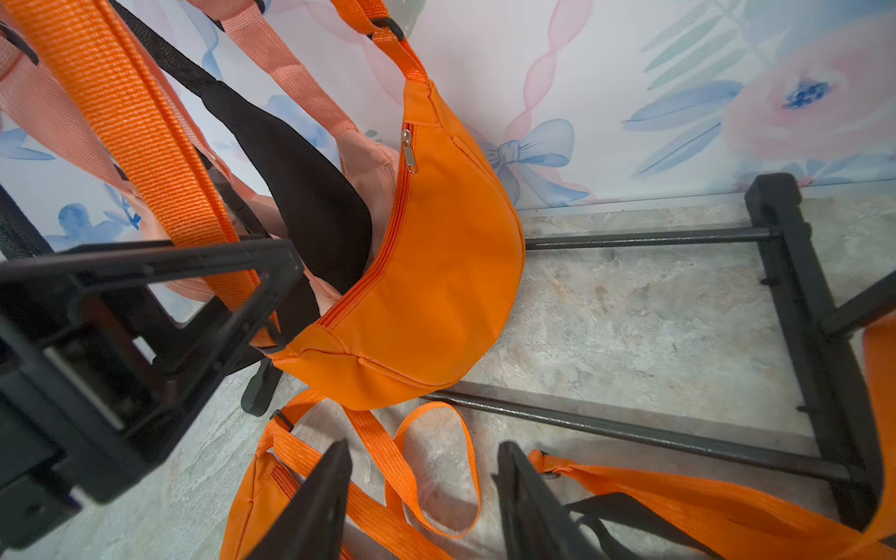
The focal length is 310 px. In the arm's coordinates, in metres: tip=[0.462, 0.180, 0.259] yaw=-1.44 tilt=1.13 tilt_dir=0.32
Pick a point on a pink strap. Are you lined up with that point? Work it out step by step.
Pink strap: pixel (250, 26)
Going straight down, the gripper lands at: (530, 504)
Error right in the picture ≈ -0.105 m
Error up in the picture ≈ 0.241 m
Picture right, in the arm's axes = (cos(yaw), sin(yaw)) = (cos(-1.44), sin(-1.44)) = (0.130, -0.991)
Picture up, in the arm's axes = (-sin(yaw), cos(yaw)) = (0.991, 0.130)
Move = error right × picture right + error up × picture up = -0.105 × (0.130, -0.991) + 0.241 × (0.991, 0.130) = (0.225, 0.135) m
Target = tip + move = (0.462, 0.180) + (0.225, 0.135) = (0.687, 0.315) m
Distance to move = √(0.225² + 0.135²) = 0.262 m
Lined up (within 0.02 m)? 0.262 ≥ 0.02, so no
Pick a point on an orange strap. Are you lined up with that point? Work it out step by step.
Orange strap: pixel (381, 521)
Going straight down, the gripper lands at: (530, 504)
Error right in the picture ≈ -0.132 m
Error up in the picture ≈ -0.013 m
Picture right, in the arm's axes = (cos(yaw), sin(yaw)) = (cos(-1.44), sin(-1.44)) = (0.130, -0.991)
Picture up, in the arm's axes = (-sin(yaw), cos(yaw)) = (0.991, 0.130)
Move = error right × picture right + error up × picture up = -0.132 × (0.130, -0.991) + (-0.013) × (0.991, 0.130) = (-0.030, 0.129) m
Target = tip + move = (0.462, 0.180) + (-0.030, 0.129) = (0.432, 0.309) m
Distance to move = √((-0.030)² + 0.129²) = 0.132 m
Lined up (within 0.02 m)? 0.132 ≥ 0.02, so no
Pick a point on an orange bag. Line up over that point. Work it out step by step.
Orange bag: pixel (409, 329)
Going straight down, the gripper lands at: (530, 504)
Error right in the picture ≈ -0.077 m
Error up in the picture ≈ 0.123 m
Picture right, in the arm's axes = (cos(yaw), sin(yaw)) = (cos(-1.44), sin(-1.44)) = (0.130, -0.991)
Picture up, in the arm's axes = (-sin(yaw), cos(yaw)) = (0.991, 0.130)
Move = error right × picture right + error up × picture up = -0.077 × (0.130, -0.991) + 0.123 × (0.991, 0.130) = (0.112, 0.092) m
Target = tip + move = (0.462, 0.180) + (0.112, 0.092) = (0.574, 0.272) m
Distance to move = √(0.112² + 0.092²) = 0.145 m
Lined up before the move (within 0.02 m)? 0.145 ≥ 0.02, so no
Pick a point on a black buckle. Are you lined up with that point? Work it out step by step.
Black buckle: pixel (384, 22)
Going straight down, the gripper lands at: (530, 504)
Error right in the picture ≈ -0.015 m
Error up in the picture ≈ 0.224 m
Picture right, in the arm's axes = (cos(yaw), sin(yaw)) = (cos(-1.44), sin(-1.44)) = (0.130, -0.991)
Picture up, in the arm's axes = (-sin(yaw), cos(yaw)) = (0.991, 0.130)
Move = error right × picture right + error up × picture up = -0.015 × (0.130, -0.991) + 0.224 × (0.991, 0.130) = (0.220, 0.044) m
Target = tip + move = (0.462, 0.180) + (0.220, 0.044) = (0.682, 0.224) m
Distance to move = √(0.220² + 0.044²) = 0.224 m
Lined up (within 0.02 m)? 0.224 ≥ 0.02, so no
